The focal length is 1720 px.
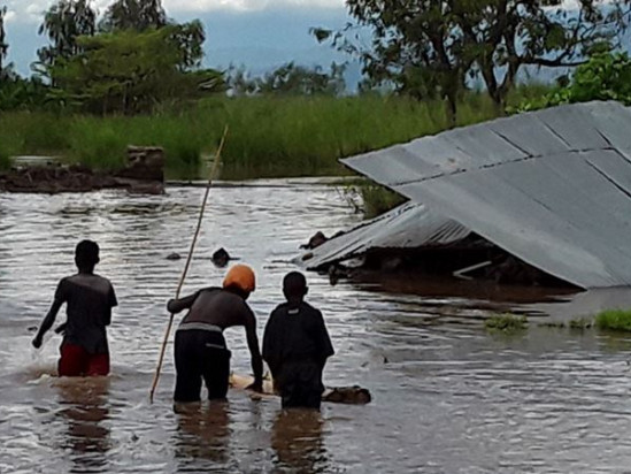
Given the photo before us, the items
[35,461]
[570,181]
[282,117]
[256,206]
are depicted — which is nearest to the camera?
[35,461]

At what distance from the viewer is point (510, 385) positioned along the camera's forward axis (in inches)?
390

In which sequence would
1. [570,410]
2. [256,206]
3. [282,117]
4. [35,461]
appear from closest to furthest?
[35,461]
[570,410]
[256,206]
[282,117]

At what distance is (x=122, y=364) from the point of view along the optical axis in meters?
10.6

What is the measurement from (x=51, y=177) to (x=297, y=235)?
12611 mm

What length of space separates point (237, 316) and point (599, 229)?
762 cm

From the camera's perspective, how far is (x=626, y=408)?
358 inches

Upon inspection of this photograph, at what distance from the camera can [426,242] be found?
53.1 ft

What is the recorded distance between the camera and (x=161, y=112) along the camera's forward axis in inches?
2278

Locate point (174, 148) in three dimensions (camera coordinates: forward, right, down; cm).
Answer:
(4245, -348, -217)

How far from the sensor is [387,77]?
4480cm

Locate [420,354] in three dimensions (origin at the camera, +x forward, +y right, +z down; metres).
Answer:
(11.20, 0.68, 0.76)

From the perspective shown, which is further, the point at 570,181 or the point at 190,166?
the point at 190,166

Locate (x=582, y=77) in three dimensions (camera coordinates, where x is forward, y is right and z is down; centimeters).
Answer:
(2439, 377, -225)

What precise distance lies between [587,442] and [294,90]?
72.0 m

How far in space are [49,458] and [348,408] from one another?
184 centimetres

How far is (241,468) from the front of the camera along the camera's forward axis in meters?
7.56

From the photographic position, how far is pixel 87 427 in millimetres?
8524

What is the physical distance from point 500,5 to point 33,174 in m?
14.2

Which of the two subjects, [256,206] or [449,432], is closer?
[449,432]

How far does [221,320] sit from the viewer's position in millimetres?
8552

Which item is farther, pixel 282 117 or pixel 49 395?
pixel 282 117

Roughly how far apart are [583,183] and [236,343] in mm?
5570
